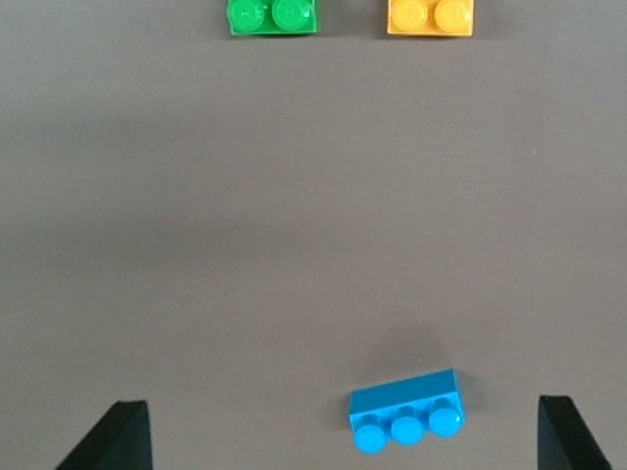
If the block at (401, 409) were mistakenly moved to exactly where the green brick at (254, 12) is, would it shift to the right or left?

left

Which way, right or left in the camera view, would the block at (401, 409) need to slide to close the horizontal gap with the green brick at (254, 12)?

left

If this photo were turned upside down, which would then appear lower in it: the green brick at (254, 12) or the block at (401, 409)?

the green brick

